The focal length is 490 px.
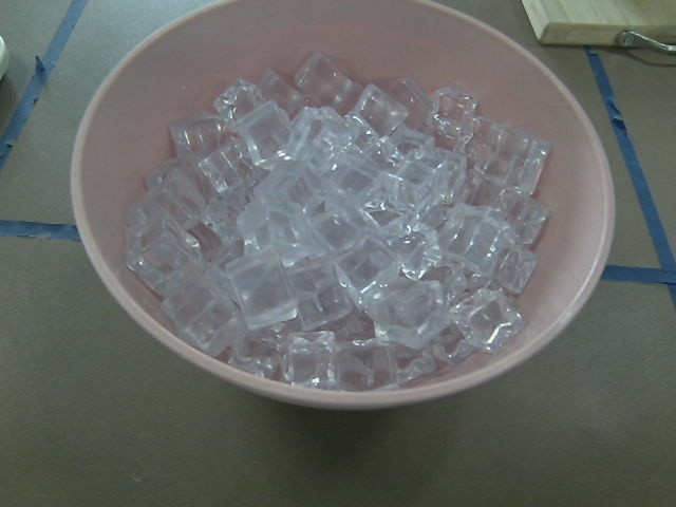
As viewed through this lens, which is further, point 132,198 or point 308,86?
point 308,86

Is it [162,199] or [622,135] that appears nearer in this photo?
[162,199]

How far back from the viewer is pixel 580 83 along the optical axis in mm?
365

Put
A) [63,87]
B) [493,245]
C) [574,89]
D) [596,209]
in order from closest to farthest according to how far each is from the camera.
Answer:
[596,209], [493,245], [63,87], [574,89]

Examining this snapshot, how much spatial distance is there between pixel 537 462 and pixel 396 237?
0.406 feet

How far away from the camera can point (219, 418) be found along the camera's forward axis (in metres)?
0.227

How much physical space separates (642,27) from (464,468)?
14.43 inches

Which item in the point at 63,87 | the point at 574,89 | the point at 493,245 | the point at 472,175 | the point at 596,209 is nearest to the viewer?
the point at 596,209

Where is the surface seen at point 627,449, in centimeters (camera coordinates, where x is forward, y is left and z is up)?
(23.3, -13.8, -9.2)

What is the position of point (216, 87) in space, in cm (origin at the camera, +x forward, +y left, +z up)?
(24.3, 6.0, 8.4)

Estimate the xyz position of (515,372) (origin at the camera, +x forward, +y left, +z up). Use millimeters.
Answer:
(249, -90, -59)

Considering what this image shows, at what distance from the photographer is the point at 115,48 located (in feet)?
1.145

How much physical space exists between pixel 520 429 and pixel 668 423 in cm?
7.6

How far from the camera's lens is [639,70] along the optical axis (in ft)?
1.243

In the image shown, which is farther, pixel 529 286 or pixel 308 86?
pixel 308 86

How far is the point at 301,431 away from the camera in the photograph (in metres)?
0.227

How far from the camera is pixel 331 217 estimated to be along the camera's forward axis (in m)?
0.216

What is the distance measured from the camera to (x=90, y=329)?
244mm

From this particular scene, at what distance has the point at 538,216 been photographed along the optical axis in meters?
0.218

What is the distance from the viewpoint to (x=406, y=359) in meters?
0.192

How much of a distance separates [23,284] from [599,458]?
0.976 feet

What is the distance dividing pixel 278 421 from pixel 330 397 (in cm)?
9.5

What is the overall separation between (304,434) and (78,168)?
14.7 centimetres
